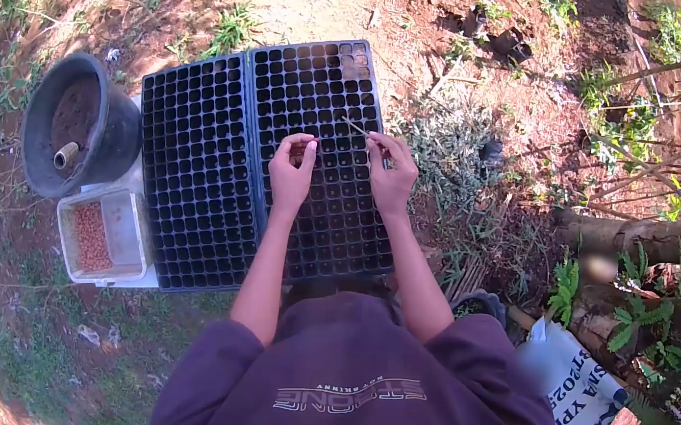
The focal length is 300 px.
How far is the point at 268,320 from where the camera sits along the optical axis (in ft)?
1.337

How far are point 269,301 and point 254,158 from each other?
306mm

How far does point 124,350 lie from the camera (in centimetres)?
119.6

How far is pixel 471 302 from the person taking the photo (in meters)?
1.114

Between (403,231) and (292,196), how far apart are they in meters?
0.179

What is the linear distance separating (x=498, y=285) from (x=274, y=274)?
1.213m

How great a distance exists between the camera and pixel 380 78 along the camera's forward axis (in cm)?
128.0

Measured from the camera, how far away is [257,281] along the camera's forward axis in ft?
1.360

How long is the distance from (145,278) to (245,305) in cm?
35.1

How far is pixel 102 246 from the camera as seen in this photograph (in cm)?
57.4

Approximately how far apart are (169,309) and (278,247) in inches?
46.27

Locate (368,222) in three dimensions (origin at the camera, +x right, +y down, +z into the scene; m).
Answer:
(0.062, 0.022, 0.681)

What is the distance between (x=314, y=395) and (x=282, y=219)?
0.863ft

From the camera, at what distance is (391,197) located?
0.456m

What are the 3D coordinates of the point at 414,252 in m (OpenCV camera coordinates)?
(0.113, 0.062, 0.452)

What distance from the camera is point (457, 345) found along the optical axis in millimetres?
318

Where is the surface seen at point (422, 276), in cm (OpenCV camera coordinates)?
(12.4, 9.7, 43.9)

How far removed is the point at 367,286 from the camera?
83.5cm
